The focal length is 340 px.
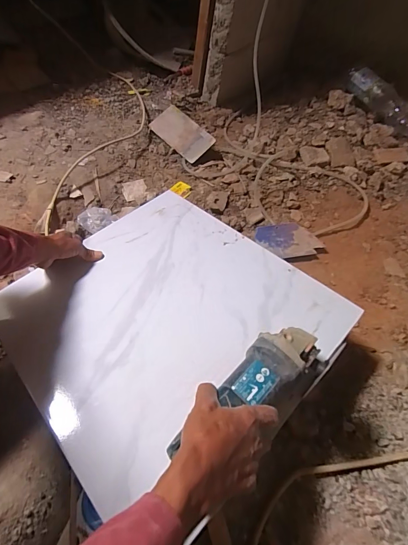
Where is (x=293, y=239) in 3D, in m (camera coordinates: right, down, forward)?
(0.215, -0.099, 0.902)

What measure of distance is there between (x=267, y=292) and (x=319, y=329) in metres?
0.101

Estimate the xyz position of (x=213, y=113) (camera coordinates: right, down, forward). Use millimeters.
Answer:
(25, -625, 1236)

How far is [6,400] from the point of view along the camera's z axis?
55.5 centimetres

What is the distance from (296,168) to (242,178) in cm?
18.1

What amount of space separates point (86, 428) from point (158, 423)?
10.2 cm

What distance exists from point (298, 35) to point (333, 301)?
3.783ft

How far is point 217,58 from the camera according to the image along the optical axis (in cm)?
111.7

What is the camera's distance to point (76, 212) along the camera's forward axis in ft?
2.795

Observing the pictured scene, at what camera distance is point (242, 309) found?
620 mm

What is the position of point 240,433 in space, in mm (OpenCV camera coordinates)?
(31, 166, 403)

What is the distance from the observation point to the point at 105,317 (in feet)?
1.941

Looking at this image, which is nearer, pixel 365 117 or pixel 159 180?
pixel 159 180

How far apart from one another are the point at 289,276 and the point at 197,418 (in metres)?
0.356

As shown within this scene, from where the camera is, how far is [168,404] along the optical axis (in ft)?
1.694

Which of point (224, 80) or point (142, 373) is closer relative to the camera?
point (142, 373)

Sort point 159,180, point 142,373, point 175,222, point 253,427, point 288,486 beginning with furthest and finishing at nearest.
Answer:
point 159,180 → point 175,222 → point 288,486 → point 142,373 → point 253,427

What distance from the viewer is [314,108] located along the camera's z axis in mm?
1234

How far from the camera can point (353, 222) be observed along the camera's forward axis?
973 millimetres

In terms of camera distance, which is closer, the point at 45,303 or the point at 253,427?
the point at 253,427

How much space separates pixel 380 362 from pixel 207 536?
0.435m

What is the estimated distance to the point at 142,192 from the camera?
0.938 meters

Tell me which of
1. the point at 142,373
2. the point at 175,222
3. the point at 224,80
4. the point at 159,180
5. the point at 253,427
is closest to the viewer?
the point at 253,427
